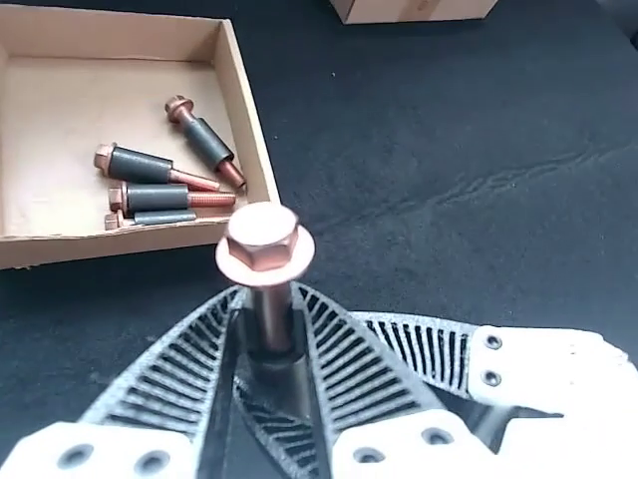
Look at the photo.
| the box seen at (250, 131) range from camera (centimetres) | 26.9 |
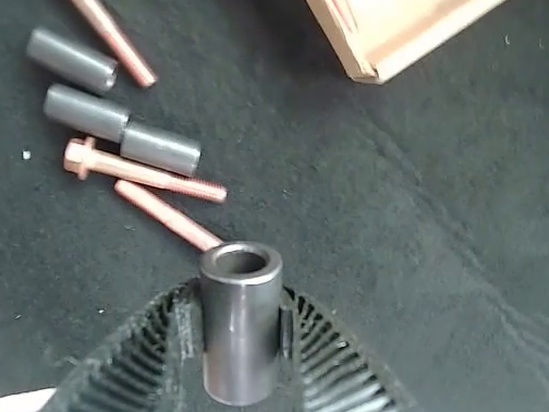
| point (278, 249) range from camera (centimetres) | 26.4 |
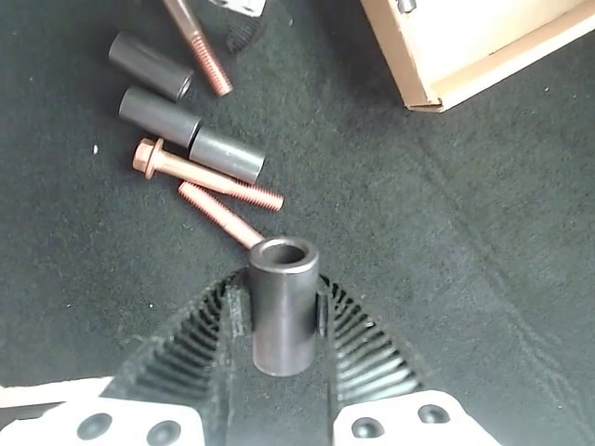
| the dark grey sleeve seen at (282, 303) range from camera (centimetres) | 11.7 |
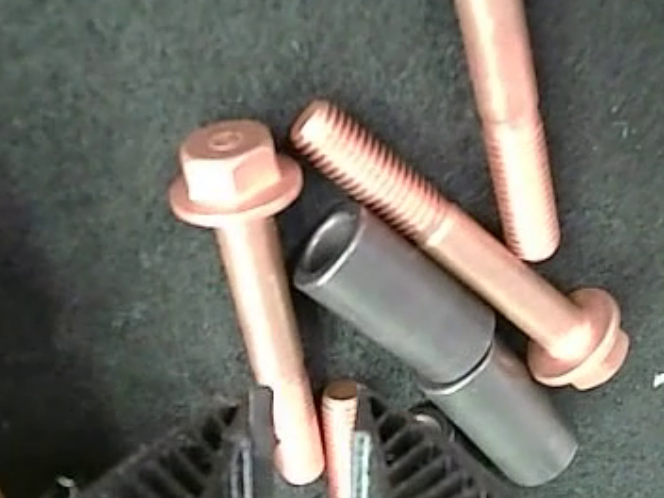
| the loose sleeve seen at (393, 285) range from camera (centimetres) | 16.1 |
